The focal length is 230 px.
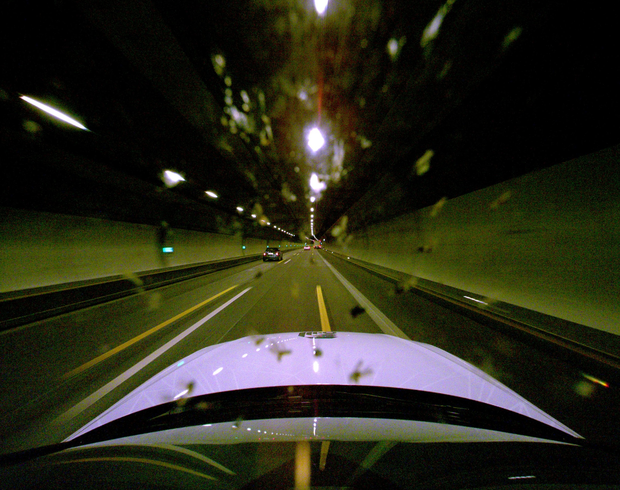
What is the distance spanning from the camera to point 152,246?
52.2ft

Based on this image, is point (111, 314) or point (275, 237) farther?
point (275, 237)

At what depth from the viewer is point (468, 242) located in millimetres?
7321

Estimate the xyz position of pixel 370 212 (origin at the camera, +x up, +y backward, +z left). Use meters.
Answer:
(2.27, -17.24, -4.18)

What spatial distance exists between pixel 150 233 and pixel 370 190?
1471 centimetres

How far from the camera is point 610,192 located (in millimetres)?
3848

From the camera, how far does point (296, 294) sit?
7095mm

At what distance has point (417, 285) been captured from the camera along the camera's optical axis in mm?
8292

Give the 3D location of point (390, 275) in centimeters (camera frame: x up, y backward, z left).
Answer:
(-151, -1093, -359)

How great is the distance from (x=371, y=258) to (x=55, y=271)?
17564mm

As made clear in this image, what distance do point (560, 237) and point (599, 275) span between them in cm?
97

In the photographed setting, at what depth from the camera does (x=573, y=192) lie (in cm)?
437

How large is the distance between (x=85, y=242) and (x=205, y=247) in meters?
12.8

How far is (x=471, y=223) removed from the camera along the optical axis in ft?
23.7

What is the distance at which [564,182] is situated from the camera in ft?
14.7

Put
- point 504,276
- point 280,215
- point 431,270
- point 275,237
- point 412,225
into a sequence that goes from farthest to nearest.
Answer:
point 275,237 > point 280,215 > point 412,225 > point 431,270 > point 504,276

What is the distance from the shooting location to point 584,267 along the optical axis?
418 cm

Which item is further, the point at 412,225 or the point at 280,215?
the point at 280,215

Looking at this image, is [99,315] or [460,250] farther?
[460,250]

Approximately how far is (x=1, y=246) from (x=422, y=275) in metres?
15.6

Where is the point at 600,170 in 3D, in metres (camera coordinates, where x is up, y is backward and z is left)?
(1.21, -3.91, -4.83)

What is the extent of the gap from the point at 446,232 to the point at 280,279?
693 centimetres

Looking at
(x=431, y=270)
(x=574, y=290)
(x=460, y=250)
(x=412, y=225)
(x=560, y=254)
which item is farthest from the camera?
(x=412, y=225)
